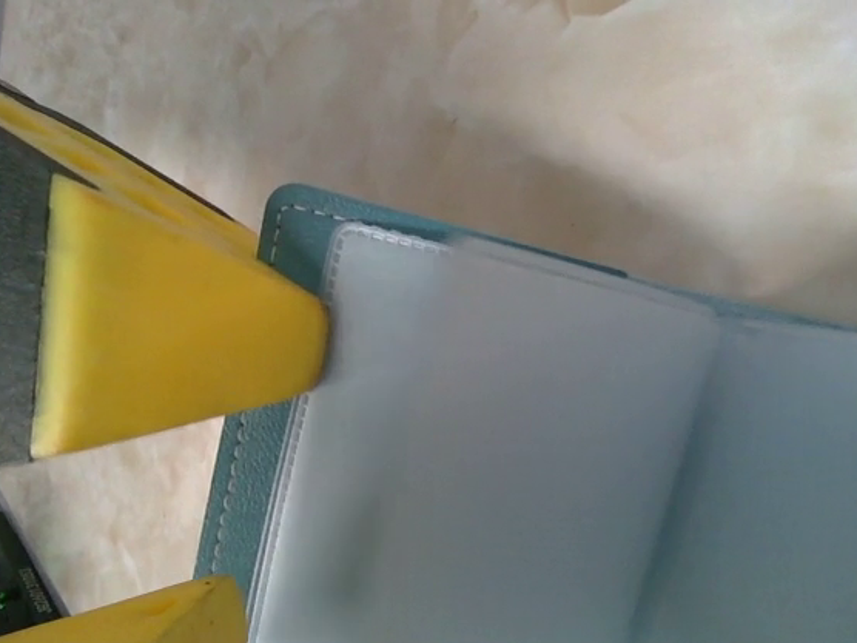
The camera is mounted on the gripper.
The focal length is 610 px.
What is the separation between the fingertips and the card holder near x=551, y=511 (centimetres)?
That's about 2.0cm.
